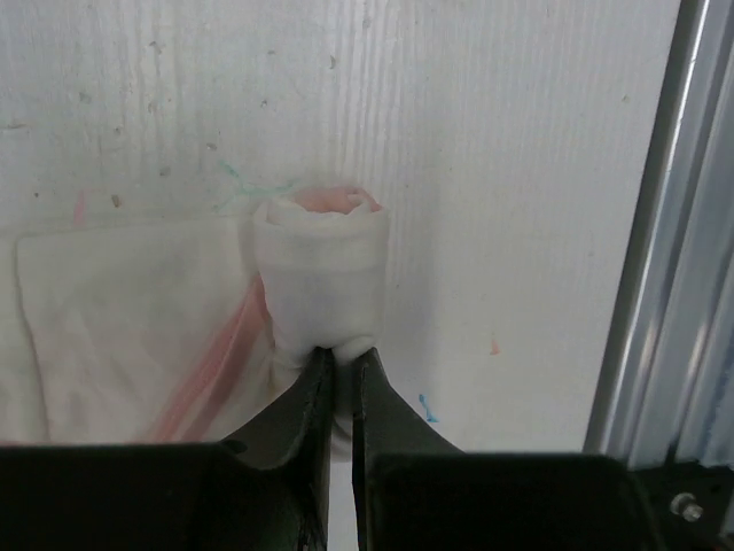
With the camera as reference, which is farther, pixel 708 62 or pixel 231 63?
pixel 708 62

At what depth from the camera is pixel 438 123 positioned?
148 mm

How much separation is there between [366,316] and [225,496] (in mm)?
100

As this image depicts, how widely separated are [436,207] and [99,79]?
0.106 m

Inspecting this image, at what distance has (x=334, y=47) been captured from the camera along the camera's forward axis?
132 millimetres

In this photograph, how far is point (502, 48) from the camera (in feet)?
0.481

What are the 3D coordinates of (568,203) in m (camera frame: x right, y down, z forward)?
(0.075, -0.029, 0.171)

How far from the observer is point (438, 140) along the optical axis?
15.0cm

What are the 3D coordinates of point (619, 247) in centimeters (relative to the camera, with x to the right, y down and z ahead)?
(10.2, -1.3, 18.5)

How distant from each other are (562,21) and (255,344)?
0.493 ft

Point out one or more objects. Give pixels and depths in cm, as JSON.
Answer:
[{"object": "metal rail", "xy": [654, 254], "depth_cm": 18.7}, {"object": "whitish underwear", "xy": [322, 277], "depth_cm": 13.2}, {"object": "table", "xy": [516, 172], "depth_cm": 16.1}]

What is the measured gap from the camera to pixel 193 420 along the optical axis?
152 mm

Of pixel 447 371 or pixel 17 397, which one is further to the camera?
pixel 447 371

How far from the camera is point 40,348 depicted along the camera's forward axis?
0.131 m

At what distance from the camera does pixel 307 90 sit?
0.134 metres

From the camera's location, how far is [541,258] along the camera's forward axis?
0.575 feet

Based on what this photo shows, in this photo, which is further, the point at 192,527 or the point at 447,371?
the point at 447,371

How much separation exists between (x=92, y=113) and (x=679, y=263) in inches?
8.85
